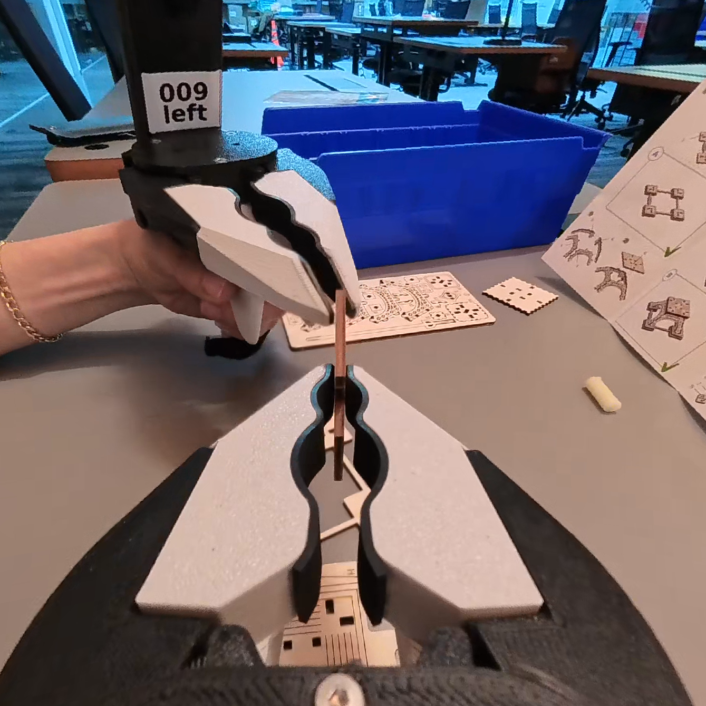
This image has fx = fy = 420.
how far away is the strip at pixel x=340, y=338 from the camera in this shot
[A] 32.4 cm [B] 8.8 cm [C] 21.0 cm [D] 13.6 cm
[D]
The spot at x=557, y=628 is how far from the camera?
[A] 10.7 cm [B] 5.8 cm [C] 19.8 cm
[B]
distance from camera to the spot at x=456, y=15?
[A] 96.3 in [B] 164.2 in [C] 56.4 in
[B]
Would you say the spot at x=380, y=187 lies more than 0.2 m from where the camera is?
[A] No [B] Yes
[B]
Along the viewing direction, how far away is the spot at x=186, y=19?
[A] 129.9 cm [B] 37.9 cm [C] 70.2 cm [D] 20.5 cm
[D]
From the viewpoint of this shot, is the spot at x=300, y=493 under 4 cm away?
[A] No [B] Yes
[A]
